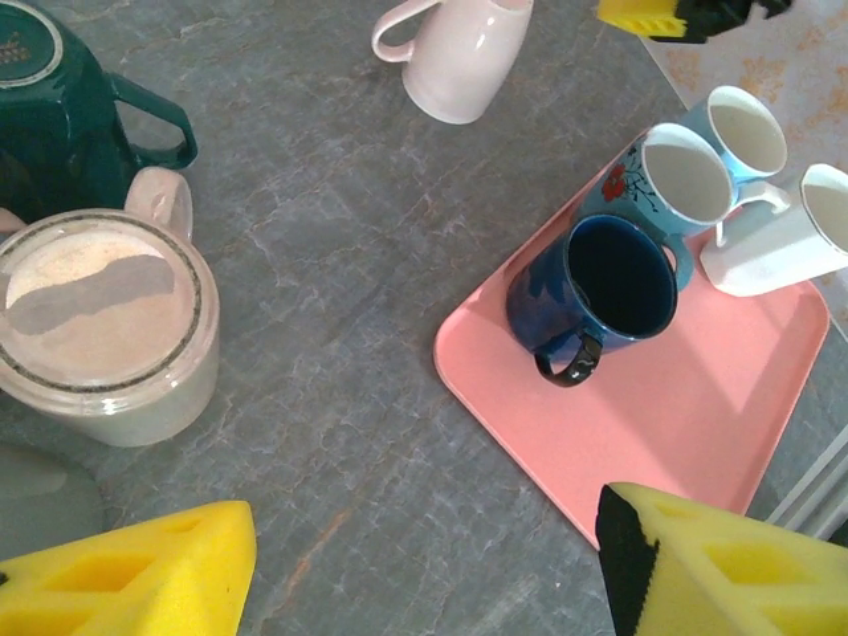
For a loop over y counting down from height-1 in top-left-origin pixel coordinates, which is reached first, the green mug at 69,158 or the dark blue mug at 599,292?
the dark blue mug
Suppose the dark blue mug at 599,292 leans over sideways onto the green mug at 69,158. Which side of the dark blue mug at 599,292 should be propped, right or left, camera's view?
left
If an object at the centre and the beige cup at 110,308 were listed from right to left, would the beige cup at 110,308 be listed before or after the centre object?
after
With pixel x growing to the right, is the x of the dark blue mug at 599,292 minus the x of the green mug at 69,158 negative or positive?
positive
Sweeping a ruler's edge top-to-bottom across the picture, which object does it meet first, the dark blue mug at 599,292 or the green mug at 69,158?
the green mug
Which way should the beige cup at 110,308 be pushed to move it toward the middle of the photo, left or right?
right
